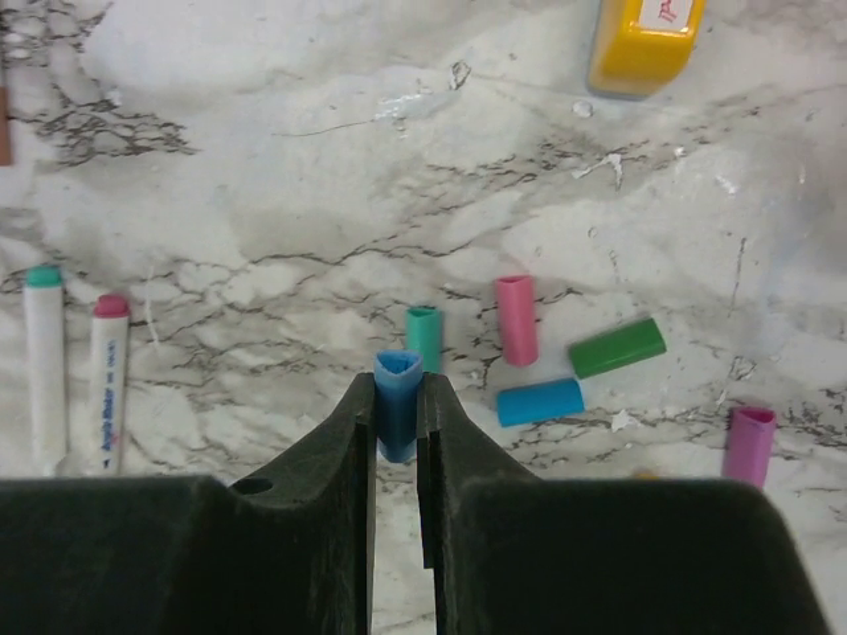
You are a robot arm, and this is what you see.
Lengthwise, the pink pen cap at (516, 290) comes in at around 1.2in.
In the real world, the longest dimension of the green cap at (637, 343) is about 1.2in.
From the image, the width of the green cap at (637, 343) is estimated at 0.5in.
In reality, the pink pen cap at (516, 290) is 0.5in wide.
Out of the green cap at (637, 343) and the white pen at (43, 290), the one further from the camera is the white pen.
